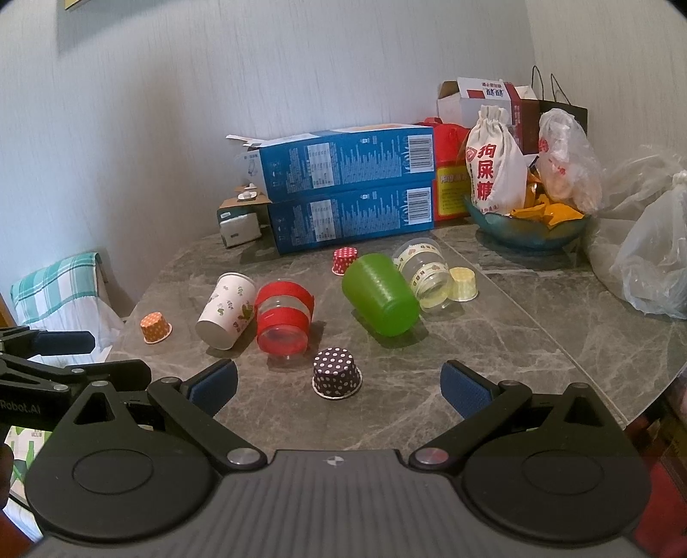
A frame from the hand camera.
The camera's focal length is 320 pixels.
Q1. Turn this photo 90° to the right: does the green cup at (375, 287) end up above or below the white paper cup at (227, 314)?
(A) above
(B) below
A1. B

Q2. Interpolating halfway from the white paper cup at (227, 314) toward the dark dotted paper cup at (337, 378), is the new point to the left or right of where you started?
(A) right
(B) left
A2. A

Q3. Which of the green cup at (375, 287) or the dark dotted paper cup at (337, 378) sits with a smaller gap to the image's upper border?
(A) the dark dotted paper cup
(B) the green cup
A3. B

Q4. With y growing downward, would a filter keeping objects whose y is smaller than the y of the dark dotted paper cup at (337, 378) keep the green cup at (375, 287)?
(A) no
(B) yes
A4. B

